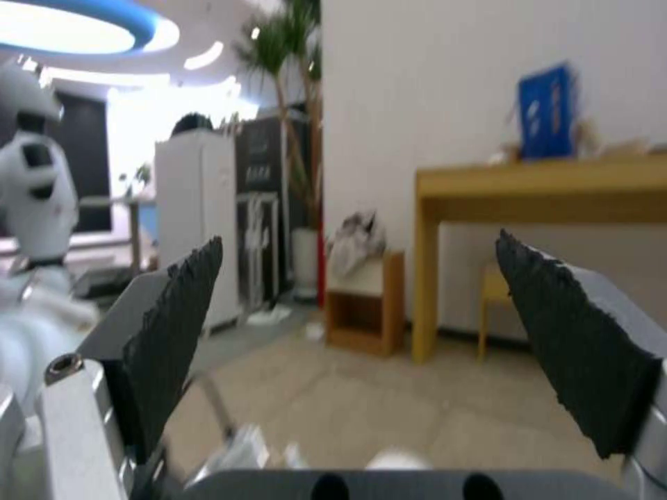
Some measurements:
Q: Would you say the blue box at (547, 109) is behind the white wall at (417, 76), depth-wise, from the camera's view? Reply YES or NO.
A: NO.
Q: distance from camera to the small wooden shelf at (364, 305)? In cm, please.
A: 205.9 cm.
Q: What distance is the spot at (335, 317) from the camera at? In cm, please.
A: 201.3 cm.
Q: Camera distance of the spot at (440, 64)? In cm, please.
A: 203.9 cm.
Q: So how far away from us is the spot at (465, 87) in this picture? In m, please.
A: 1.973 m.
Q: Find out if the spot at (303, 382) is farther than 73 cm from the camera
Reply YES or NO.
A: YES.
